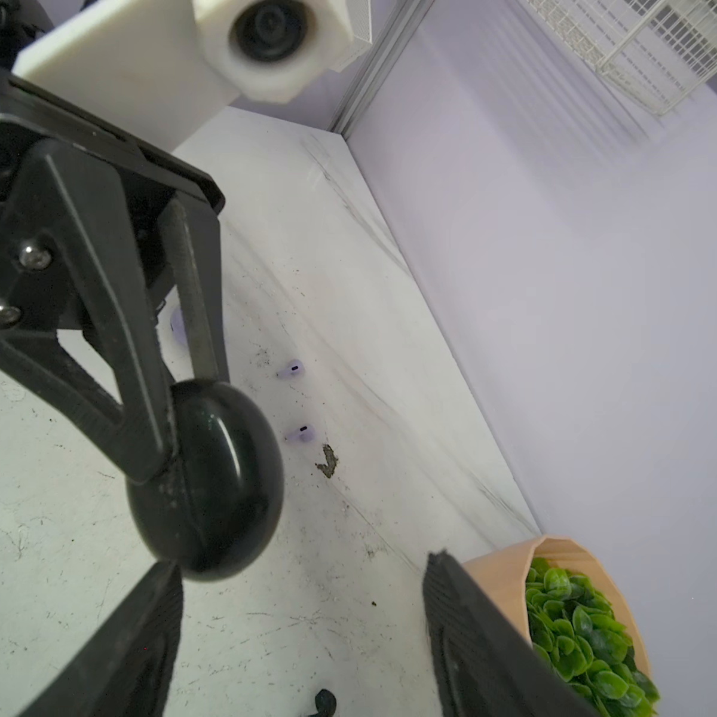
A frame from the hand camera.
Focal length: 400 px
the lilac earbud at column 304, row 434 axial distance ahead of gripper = 265 mm
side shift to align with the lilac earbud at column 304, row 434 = 9 mm right
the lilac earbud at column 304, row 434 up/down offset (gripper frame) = 171 mm down
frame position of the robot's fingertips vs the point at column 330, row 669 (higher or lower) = higher
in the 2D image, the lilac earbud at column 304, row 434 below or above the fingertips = above
